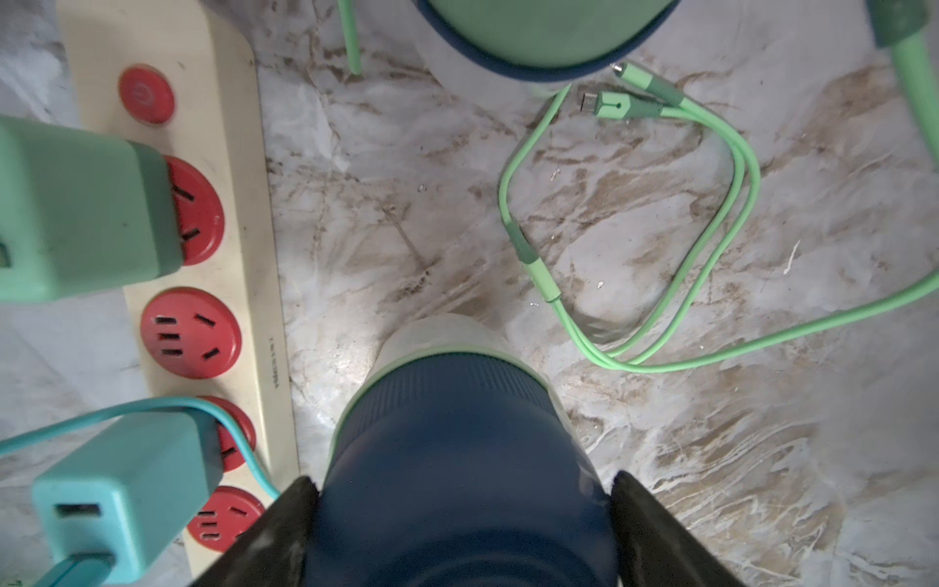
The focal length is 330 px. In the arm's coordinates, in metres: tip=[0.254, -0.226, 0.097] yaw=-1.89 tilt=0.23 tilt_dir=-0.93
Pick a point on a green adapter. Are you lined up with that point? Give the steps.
Green adapter: pixel (76, 214)
Spot straight below the gripper: (443, 357)
Error right in the image ≈ -0.098 m
Error up in the image ≈ 0.074 m
Image right, in the arm's axes = (cos(yaw), sin(yaw)) = (cos(-1.89), sin(-1.89)) = (-0.314, -0.949)
Image up, in the arm's axes = (-sin(yaw), cos(yaw)) = (0.949, -0.314)
Move = error right * image right + error up * image up = -0.098 * (-0.314, -0.949) + 0.074 * (0.949, -0.314) = (0.101, 0.070) m
Goal = tip + move = (0.254, -0.226) + (0.101, 0.070) = (0.355, -0.156) m
Distance to move = sqrt(0.101^2 + 0.070^2) = 0.123 m
Lined up (within 0.02 m)? 0.123 >= 0.02, so no
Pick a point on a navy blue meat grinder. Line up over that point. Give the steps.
Navy blue meat grinder: pixel (458, 431)
Spot straight below the gripper: (443, 357)
Error right in the image ≈ -0.003 m
Error up in the image ≈ 0.028 m (as if seen from straight overhead; perspective puts the point's pixel below the landing spot)
Image right, in the arm's axes = (cos(yaw), sin(yaw)) = (cos(-1.89), sin(-1.89)) = (-0.314, -0.949)
Image up, in the arm's axes = (-sin(yaw), cos(yaw)) = (0.949, -0.314)
Move = error right * image right + error up * image up = -0.003 * (-0.314, -0.949) + 0.028 * (0.949, -0.314) = (0.028, -0.006) m
Goal = tip + move = (0.254, -0.226) + (0.028, -0.006) = (0.282, -0.232) m
Distance to move = sqrt(0.028^2 + (-0.006)^2) = 0.029 m
Lined up before moving (within 0.02 m)? 0.029 >= 0.02, so no
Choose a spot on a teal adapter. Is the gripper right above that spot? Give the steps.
Teal adapter: pixel (122, 488)
Spot straight below the gripper: (443, 357)
Error right in the image ≈ -0.101 m
Error up in the image ≈ -0.001 m
Image right, in the arm's axes = (cos(yaw), sin(yaw)) = (cos(-1.89), sin(-1.89)) = (-0.314, -0.949)
Image up, in the arm's axes = (-sin(yaw), cos(yaw)) = (0.949, -0.314)
Move = error right * image right + error up * image up = -0.101 * (-0.314, -0.949) + (-0.001) * (0.949, -0.314) = (0.031, 0.096) m
Goal = tip + move = (0.254, -0.226) + (0.031, 0.096) = (0.285, -0.130) m
Distance to move = sqrt(0.031^2 + 0.096^2) = 0.101 m
Lined up (within 0.02 m)? 0.101 >= 0.02, so no
